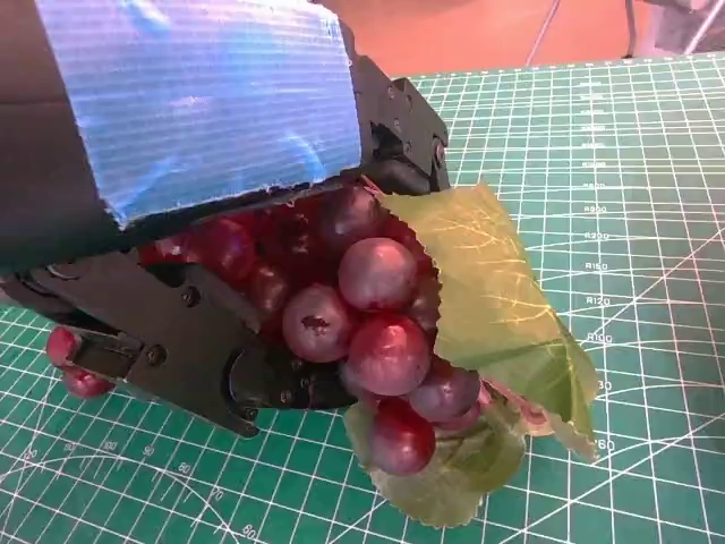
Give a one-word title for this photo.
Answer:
Grapes
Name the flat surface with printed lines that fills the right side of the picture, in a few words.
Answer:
green cutting mat
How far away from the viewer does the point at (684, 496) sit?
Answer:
roughly 11.1 cm
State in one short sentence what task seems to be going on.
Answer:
A gripper is grasping or handling a bunch of red grapes.
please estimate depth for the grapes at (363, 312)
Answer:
roughly 10.3 cm
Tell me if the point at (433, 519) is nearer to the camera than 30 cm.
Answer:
yep
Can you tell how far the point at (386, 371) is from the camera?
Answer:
roughly 8.6 cm
